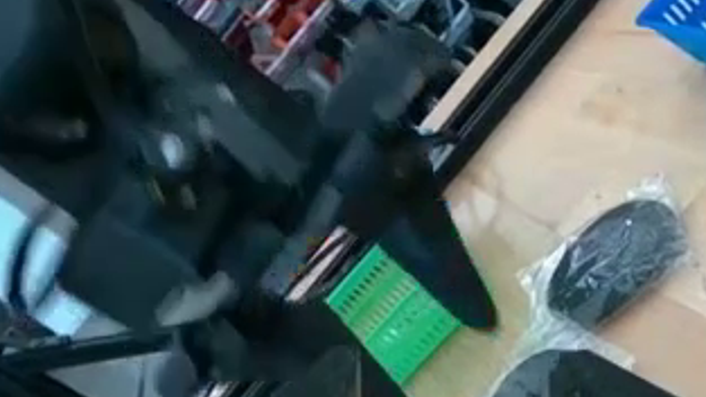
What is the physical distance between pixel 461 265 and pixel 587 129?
0.368 m

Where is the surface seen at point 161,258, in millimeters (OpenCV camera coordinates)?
(-61, 19, 235)

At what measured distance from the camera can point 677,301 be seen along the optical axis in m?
0.395

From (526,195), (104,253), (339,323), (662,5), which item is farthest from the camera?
(526,195)

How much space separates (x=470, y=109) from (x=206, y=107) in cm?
53.8

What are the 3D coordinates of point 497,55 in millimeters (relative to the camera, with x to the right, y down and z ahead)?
(156, -152, 794)

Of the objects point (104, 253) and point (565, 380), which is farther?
point (104, 253)

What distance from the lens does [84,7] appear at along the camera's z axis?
0.239m

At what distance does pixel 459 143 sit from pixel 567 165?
0.168m

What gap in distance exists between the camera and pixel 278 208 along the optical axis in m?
0.263

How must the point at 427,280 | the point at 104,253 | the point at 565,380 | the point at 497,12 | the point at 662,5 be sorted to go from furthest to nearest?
the point at 497,12, the point at 662,5, the point at 427,280, the point at 104,253, the point at 565,380

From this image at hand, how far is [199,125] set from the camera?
10.29 inches

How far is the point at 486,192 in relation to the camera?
66.2cm

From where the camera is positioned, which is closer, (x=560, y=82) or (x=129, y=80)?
(x=129, y=80)

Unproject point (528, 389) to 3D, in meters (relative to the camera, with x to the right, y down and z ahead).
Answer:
(0.106, 0.115, 0.429)

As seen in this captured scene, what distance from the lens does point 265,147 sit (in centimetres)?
26.1

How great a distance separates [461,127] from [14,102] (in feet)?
1.864

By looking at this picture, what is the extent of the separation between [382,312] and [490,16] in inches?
77.85

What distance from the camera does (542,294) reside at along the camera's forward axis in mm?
495

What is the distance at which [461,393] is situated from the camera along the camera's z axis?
1.632 feet

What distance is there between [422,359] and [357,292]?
0.105 m

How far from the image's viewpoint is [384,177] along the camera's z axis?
0.244m
